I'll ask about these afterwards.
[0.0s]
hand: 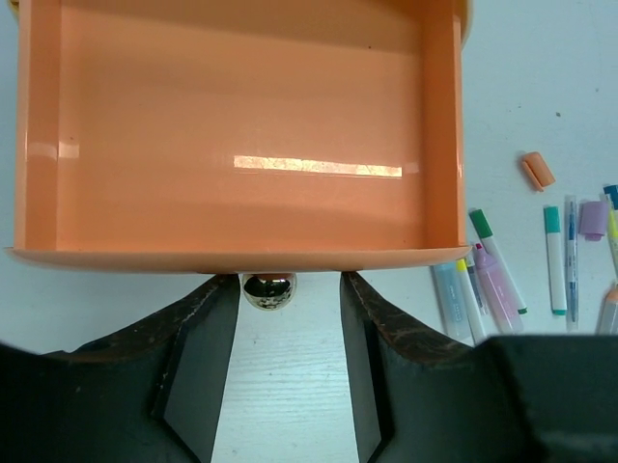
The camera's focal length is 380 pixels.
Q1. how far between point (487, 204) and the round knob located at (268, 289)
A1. ~34.5 centimeters

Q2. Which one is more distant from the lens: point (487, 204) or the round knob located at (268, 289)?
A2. point (487, 204)

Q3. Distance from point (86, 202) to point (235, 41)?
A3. ~10.1 centimeters

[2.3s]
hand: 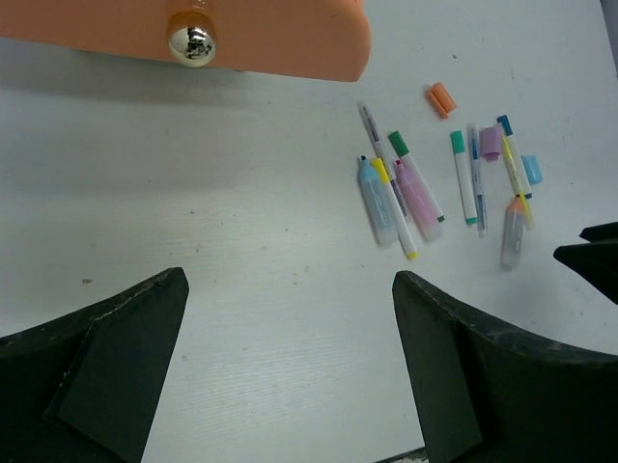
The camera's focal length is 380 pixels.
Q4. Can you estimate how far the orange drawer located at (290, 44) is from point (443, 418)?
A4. ~18.1 centimeters

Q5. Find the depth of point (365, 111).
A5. ~44.8 centimeters

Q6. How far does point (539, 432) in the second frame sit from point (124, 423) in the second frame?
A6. ~9.7 centimeters

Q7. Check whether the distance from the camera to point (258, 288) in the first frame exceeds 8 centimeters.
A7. yes

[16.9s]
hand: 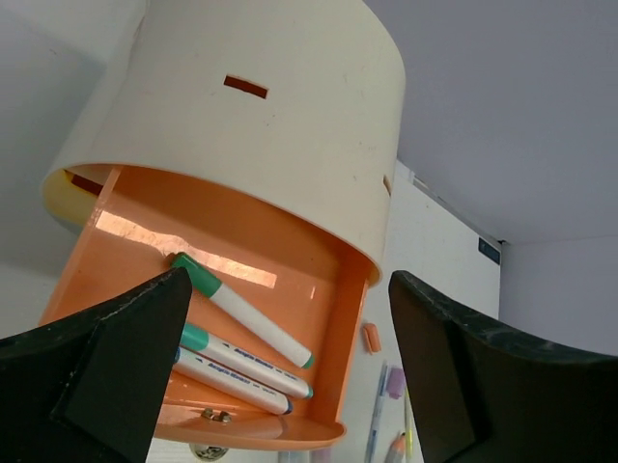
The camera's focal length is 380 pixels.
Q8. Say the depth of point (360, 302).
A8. ~27.6 centimeters

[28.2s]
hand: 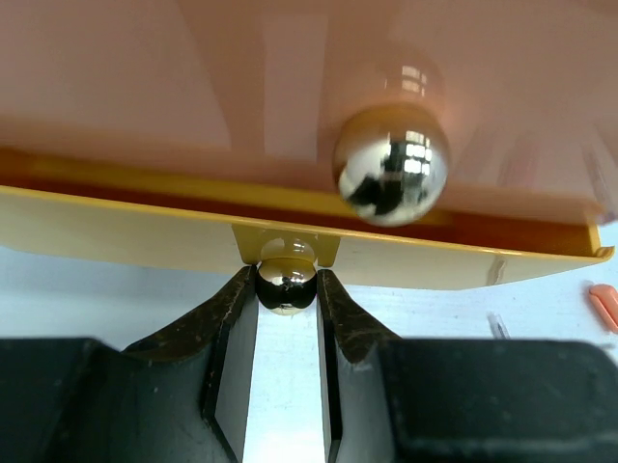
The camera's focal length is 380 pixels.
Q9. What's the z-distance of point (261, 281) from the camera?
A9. ~13.4 centimeters

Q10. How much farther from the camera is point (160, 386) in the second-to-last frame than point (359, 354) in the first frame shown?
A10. 2.5 centimeters

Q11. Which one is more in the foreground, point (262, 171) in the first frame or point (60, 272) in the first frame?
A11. point (262, 171) in the first frame

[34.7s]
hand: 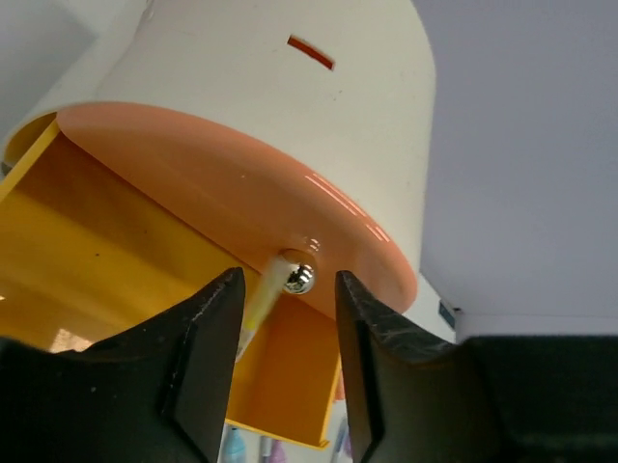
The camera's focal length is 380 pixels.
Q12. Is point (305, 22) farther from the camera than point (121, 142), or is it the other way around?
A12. point (305, 22)

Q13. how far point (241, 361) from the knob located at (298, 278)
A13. ~14.2 centimeters

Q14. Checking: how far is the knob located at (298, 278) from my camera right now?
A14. ~17.6 centimeters

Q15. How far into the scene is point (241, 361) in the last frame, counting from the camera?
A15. ~28.8 centimeters

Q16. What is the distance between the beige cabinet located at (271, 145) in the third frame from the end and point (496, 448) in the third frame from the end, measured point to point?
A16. ~15.1 centimeters

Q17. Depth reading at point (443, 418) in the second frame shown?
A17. ~9.7 centimeters

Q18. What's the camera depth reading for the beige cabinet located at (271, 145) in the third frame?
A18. ~18.6 centimeters

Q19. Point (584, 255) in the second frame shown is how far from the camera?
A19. ~38.0 centimeters

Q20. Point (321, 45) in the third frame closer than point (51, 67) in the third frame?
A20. yes

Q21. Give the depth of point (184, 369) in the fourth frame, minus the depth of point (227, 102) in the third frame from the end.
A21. -12.2 centimeters

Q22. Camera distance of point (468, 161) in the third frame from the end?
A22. ~65.9 centimeters

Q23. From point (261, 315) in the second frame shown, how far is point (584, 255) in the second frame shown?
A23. ~33.1 centimeters

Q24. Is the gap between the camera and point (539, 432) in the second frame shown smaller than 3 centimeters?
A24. no

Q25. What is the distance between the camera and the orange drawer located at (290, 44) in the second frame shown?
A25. ~19.5 centimeters

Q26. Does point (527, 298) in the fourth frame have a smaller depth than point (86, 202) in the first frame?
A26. no

